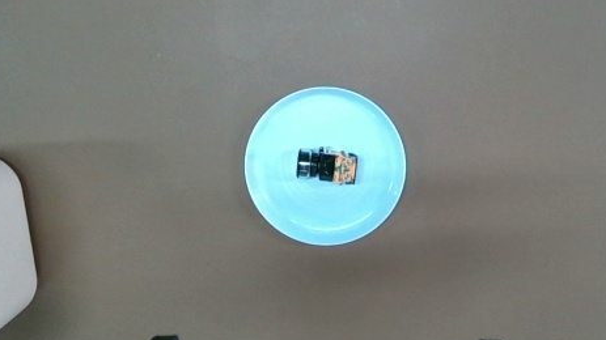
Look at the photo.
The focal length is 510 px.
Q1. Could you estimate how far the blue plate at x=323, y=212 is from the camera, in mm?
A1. It's roughly 605mm from the lens.

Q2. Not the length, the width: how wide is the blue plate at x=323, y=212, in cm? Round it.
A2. Something like 19cm.

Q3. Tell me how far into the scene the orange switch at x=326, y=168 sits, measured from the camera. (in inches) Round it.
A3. 23in or so.

